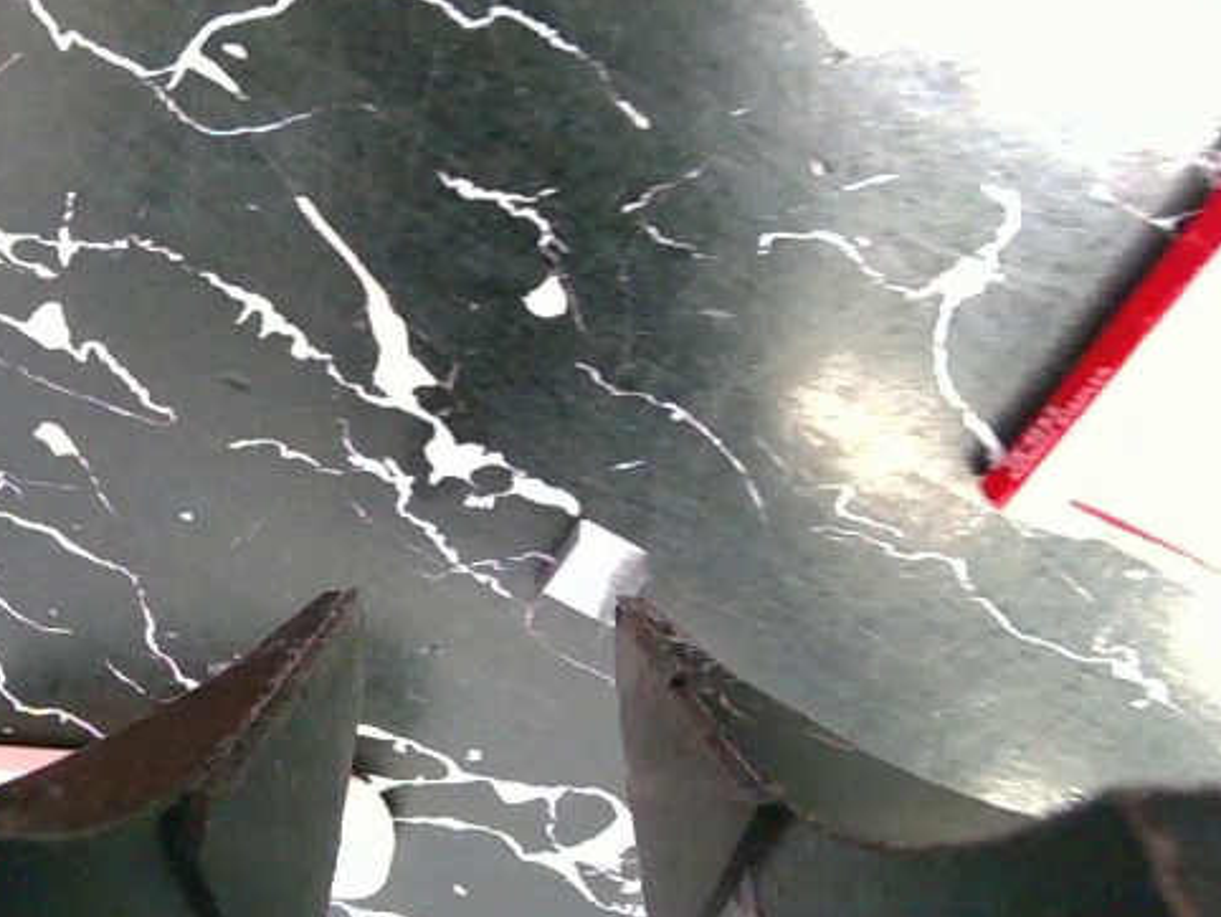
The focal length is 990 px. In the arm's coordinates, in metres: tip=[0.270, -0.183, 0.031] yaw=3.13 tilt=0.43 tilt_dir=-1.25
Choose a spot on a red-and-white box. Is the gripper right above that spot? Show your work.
Red-and-white box: at (1166, 449)
Where the gripper would land: (505, 544)
Offset right in the image ~ 0.091 m
Offset up in the image ~ 0.030 m
Image right, in the arm's axes = (cos(yaw), sin(yaw)) = (cos(3.13), sin(3.13)) = (-1.000, 0.012)
Image up, in the arm's axes = (-sin(yaw), cos(yaw)) = (-0.012, -1.000)
Move = offset right * image right + offset up * image up = 0.091 * (-1.000, 0.012) + 0.030 * (-0.012, -1.000) = (-0.091, -0.029) m
Target = tip + move = (0.270, -0.183) + (-0.091, -0.029) = (0.179, -0.212) m
Distance to move = sqrt((-0.091)**2 + (-0.029)**2) = 0.096 m
Lined up (within 0.02 m)? 0.096 >= 0.02, so no
